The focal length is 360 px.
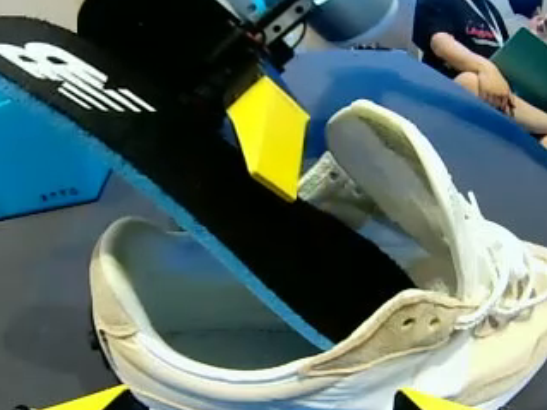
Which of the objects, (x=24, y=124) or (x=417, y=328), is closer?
(x=417, y=328)

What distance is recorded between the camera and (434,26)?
3.728 feet

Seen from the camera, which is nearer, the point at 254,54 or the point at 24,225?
the point at 254,54

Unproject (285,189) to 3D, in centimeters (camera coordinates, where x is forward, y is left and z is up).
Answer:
(11.7, -0.4, 0.5)

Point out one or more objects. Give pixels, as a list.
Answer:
- tongue (398, 187)

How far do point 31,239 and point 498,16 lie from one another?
1795mm

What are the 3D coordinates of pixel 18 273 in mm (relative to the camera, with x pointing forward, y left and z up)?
(282, 246, -57)

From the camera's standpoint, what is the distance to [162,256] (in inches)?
5.99

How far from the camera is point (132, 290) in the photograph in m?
0.132

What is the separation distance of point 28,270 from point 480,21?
1.591 metres

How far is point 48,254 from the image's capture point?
0.303 meters

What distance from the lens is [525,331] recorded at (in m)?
0.150

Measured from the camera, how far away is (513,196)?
0.349m

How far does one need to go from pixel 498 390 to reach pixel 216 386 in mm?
145

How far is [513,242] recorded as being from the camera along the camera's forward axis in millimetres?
158

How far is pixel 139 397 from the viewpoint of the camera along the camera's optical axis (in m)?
0.136

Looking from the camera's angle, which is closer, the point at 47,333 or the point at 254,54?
the point at 254,54

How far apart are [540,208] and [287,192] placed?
0.366 m
